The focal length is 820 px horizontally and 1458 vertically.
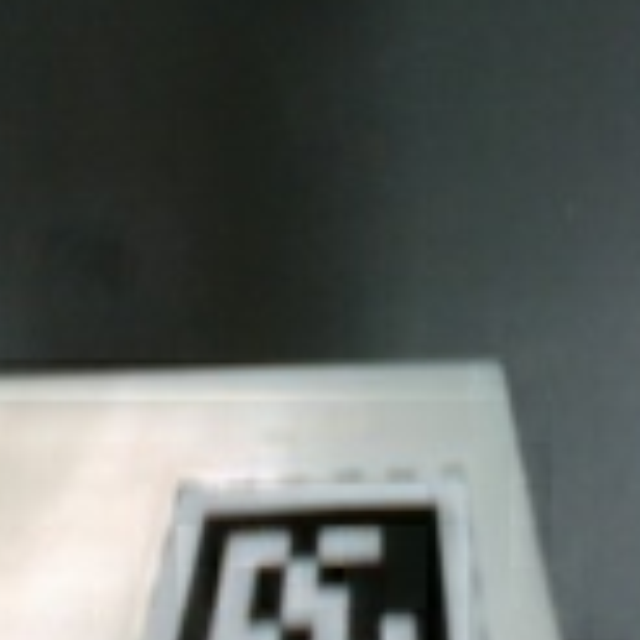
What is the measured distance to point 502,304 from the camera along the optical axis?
137 millimetres

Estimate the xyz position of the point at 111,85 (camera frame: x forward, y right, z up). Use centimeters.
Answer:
(13.3, -3.3, 2.1)

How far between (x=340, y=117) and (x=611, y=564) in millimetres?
68

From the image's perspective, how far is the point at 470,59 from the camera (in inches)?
5.06

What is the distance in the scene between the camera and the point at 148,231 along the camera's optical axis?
138 millimetres

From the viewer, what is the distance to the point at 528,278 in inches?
5.35

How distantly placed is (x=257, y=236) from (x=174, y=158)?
0.015m

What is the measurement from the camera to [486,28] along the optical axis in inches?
5.01

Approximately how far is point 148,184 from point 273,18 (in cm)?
2.6

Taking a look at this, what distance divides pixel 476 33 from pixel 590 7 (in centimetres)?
1.8

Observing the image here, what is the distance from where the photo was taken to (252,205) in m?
0.136

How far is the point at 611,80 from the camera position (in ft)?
0.418

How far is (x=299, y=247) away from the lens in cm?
13.7

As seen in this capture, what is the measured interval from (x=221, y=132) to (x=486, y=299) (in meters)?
0.047

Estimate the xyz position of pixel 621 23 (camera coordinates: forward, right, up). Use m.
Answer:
(0.125, 0.047, 0.026)

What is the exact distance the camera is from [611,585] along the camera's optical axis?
148mm

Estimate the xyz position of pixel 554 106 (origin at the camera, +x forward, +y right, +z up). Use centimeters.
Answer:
(12.9, 3.8, 1.9)
